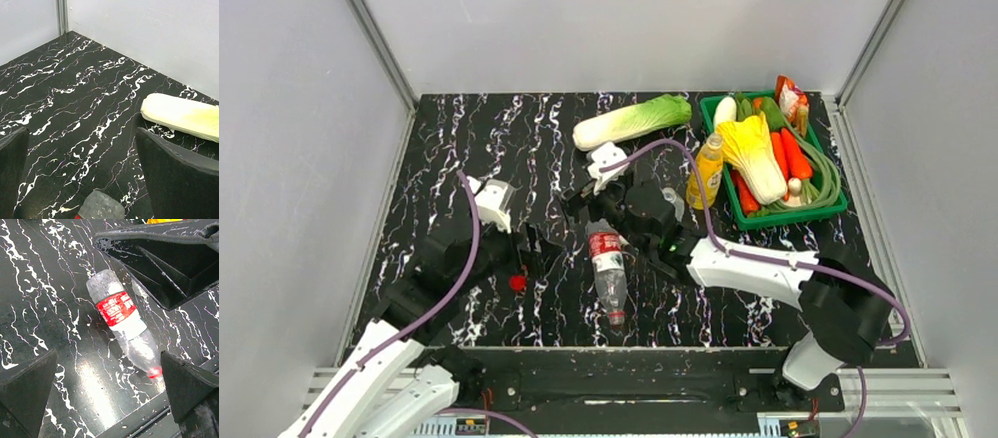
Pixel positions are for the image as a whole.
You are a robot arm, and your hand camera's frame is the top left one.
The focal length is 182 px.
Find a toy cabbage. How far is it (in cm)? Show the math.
Location: (187, 114)
Opposite edges: (184, 132), (192, 100)
Apparent size = sqrt((192 - 184)^2 + (132 - 100)^2) = 33 px
Physical size: about 7.5 cm
Depth = focal length * physical size / apparent size = 182 * 7.5 / 33 = 41.4 cm
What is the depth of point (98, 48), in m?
0.673
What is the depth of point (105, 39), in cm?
66.6
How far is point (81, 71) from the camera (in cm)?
58.0
